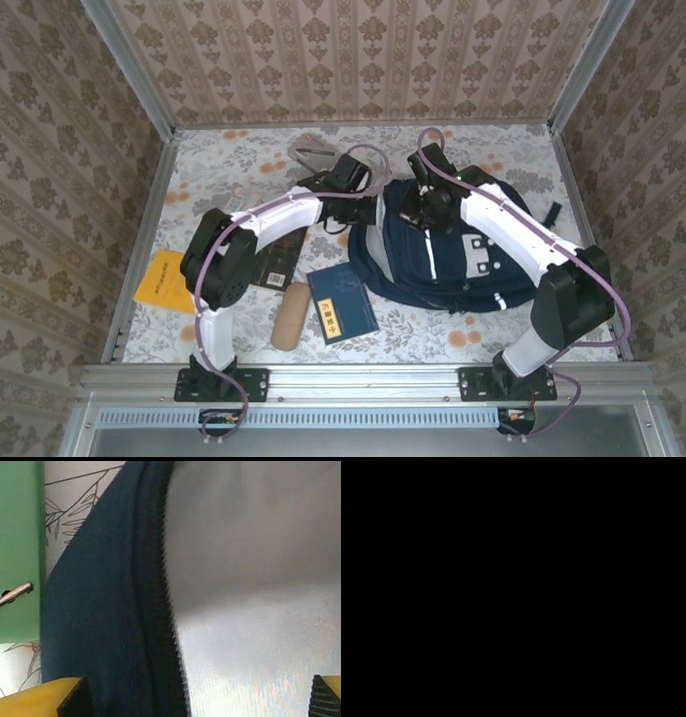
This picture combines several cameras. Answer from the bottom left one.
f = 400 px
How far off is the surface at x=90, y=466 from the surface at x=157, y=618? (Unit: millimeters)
about 92 mm
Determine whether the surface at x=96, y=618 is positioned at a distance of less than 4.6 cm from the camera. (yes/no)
no
